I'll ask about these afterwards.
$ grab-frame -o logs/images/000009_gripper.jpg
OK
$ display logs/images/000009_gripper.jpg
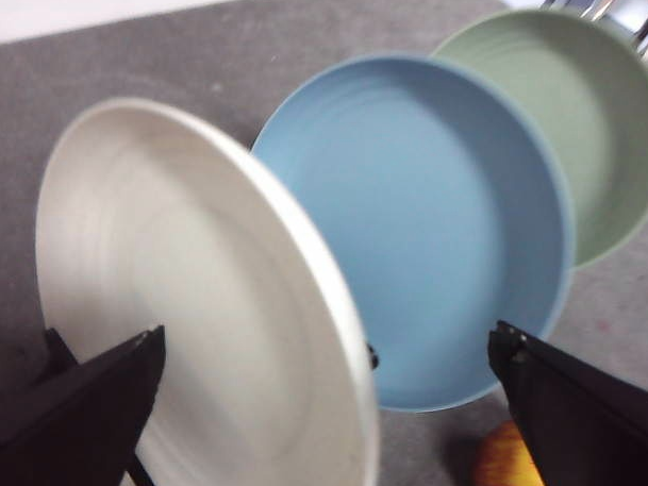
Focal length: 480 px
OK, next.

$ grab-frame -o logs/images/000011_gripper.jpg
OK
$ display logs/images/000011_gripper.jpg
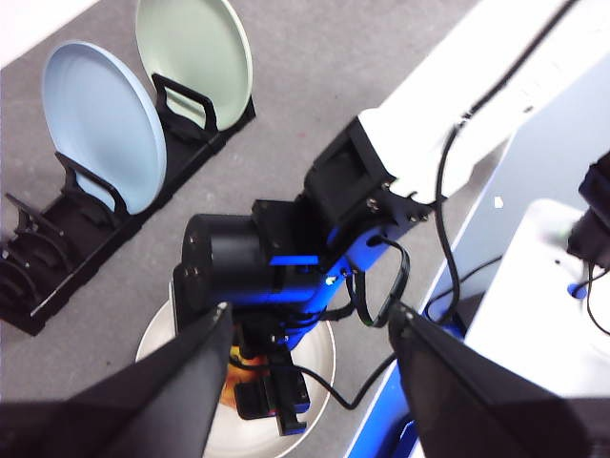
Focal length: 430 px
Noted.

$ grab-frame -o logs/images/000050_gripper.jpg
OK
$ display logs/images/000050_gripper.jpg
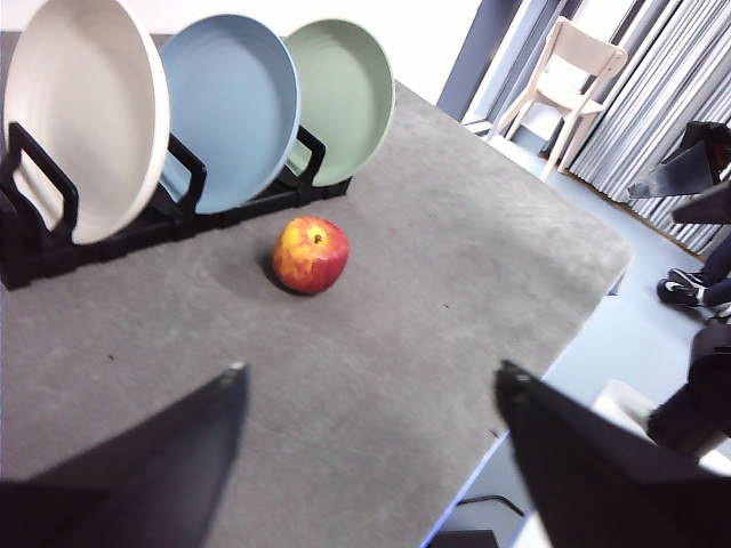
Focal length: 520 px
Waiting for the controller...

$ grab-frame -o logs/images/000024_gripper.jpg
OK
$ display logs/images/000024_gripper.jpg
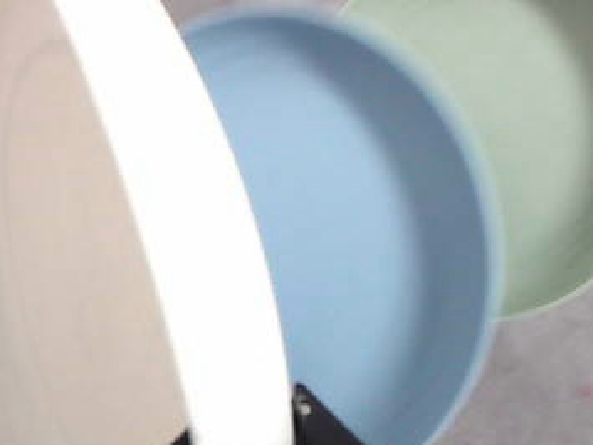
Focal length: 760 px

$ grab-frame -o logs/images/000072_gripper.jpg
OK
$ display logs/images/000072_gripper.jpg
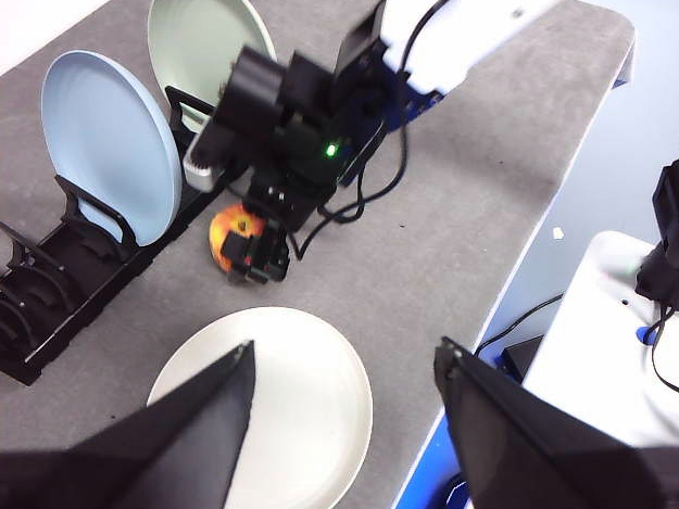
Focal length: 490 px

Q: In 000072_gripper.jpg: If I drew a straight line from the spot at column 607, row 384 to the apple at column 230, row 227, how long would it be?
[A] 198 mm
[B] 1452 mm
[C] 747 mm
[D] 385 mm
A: [D]
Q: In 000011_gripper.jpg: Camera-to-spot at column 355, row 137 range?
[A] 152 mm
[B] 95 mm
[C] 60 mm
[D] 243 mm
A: [D]
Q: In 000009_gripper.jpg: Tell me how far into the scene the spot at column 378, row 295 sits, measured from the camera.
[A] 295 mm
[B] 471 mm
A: [A]
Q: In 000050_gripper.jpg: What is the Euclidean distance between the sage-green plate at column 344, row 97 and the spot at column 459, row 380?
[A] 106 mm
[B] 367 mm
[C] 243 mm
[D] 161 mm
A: [B]
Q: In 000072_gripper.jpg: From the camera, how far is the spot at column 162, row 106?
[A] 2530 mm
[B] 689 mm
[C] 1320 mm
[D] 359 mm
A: [B]
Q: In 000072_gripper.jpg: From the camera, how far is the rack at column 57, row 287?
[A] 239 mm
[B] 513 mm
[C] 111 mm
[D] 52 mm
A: [B]
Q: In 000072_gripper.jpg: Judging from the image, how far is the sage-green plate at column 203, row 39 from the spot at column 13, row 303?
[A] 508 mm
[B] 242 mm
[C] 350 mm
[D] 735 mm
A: [C]
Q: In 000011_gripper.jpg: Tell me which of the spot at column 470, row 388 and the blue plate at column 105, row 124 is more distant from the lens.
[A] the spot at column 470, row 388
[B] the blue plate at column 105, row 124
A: [B]
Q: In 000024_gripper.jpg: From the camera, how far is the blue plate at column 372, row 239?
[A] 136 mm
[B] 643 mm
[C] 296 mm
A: [C]
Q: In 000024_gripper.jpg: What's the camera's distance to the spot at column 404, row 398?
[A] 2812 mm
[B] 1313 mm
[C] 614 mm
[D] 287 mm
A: [D]
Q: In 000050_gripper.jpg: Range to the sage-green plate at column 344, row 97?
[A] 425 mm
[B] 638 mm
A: [B]
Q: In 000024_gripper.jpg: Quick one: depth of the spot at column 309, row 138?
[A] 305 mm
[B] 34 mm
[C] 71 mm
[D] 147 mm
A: [A]
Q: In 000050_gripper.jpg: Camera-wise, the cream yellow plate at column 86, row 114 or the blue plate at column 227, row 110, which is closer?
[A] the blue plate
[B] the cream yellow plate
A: [B]
